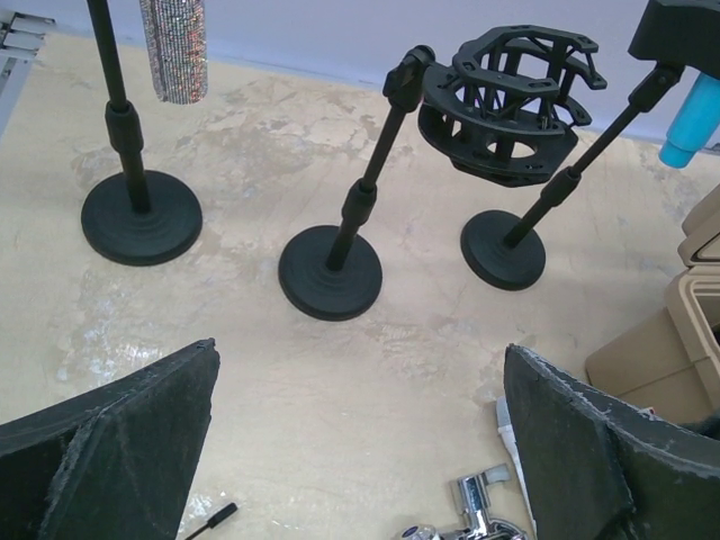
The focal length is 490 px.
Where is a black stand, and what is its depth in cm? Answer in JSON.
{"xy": [140, 208], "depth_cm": 46.4}
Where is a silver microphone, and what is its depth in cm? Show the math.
Pixel: (186, 73)
Opposite edges: (148, 53), (205, 48)
Span in pixels = √((205 − 148)² + (53 − 48)²) = 57 px
True span ≈ 3.7 cm
Depth = focal length × true span / span in pixels = 490 × 3.7 / 57 = 31.8 cm
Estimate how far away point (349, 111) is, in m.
0.646
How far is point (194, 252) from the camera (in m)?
0.486
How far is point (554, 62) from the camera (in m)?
0.273
